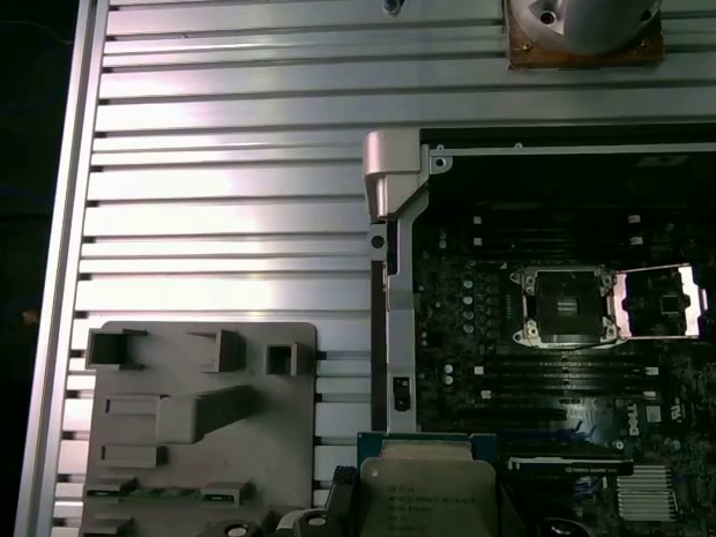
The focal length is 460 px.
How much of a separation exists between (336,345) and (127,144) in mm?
319

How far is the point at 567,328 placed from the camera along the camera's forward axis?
1.337ft

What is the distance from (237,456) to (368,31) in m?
0.462

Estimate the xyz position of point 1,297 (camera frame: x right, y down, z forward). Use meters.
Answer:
(-1.068, 0.087, 1.356)

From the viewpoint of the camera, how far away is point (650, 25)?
46.9 cm

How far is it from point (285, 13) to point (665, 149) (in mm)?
418

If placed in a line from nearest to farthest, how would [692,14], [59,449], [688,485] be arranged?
[688,485], [59,449], [692,14]

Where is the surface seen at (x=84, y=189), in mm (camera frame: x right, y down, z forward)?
(-296, -85, 493)

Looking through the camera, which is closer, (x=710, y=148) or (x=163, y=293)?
(x=710, y=148)

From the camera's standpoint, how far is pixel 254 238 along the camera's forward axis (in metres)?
0.471

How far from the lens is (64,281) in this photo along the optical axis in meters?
0.476

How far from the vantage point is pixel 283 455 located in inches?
16.56

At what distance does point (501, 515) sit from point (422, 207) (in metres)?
0.211

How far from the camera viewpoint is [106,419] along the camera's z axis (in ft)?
1.431

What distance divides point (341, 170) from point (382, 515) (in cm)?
39.0

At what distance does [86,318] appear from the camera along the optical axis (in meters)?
0.468

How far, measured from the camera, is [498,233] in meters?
0.426

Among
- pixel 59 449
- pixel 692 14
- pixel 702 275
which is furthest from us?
pixel 692 14

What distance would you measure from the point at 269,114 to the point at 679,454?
1.659ft

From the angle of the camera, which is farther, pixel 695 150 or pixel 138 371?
pixel 138 371

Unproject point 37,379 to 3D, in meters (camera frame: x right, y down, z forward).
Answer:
(-0.324, 0.112, 0.457)

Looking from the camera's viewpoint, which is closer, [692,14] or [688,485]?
[688,485]

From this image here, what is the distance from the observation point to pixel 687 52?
47.6cm
